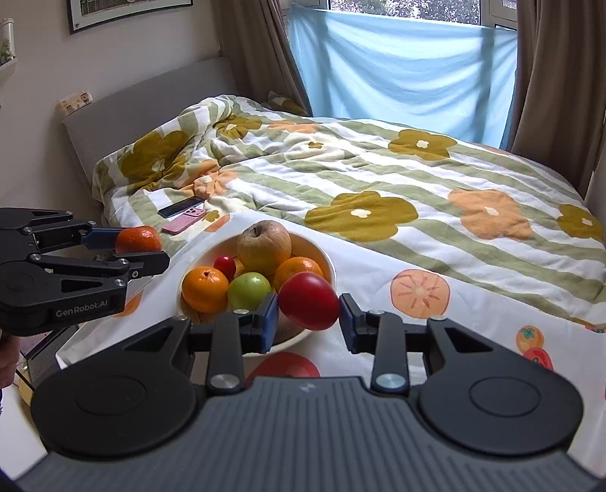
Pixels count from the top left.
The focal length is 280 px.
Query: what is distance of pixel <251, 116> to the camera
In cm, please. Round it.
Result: approximately 135cm
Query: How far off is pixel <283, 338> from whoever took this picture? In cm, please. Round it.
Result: approximately 28cm
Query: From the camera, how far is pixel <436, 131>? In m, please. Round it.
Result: approximately 1.37m
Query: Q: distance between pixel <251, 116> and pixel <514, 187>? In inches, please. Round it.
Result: approximately 49in
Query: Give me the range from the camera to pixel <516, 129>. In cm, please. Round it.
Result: approximately 104cm
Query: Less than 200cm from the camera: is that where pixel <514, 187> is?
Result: yes
